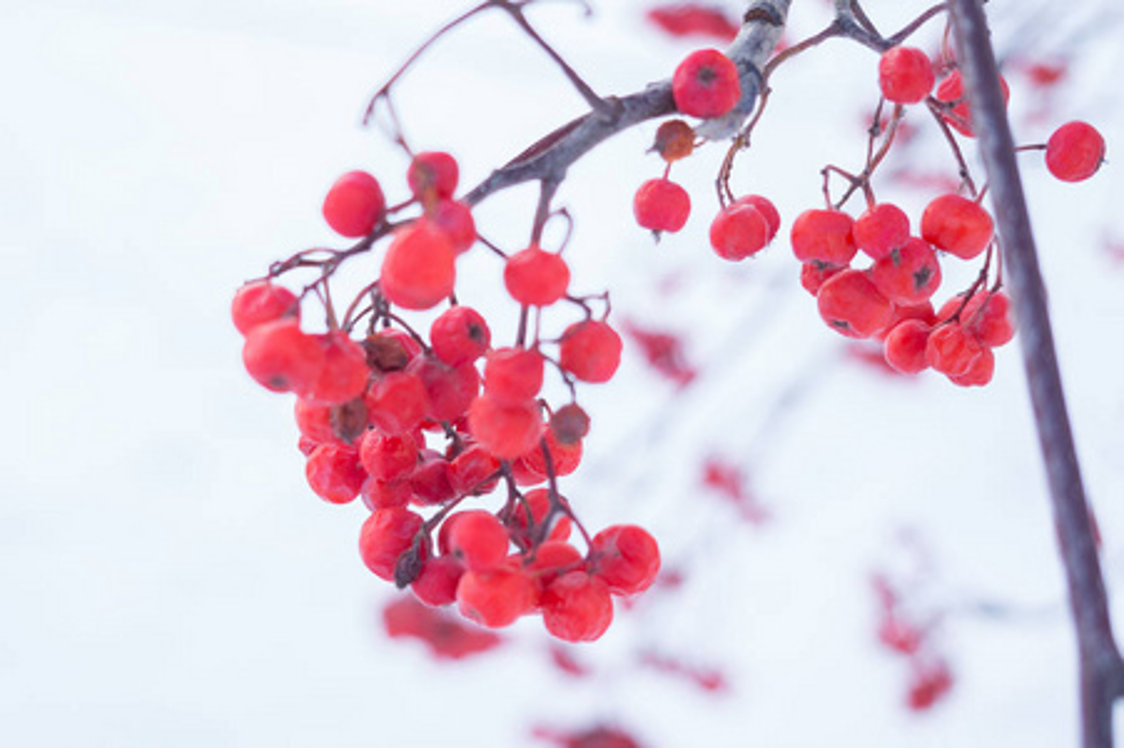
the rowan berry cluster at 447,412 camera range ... 23 centimetres
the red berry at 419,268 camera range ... 20 centimetres
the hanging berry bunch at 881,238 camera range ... 25 centimetres
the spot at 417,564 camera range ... 24 centimetres
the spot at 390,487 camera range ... 24 centimetres
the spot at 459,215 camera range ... 20 centimetres
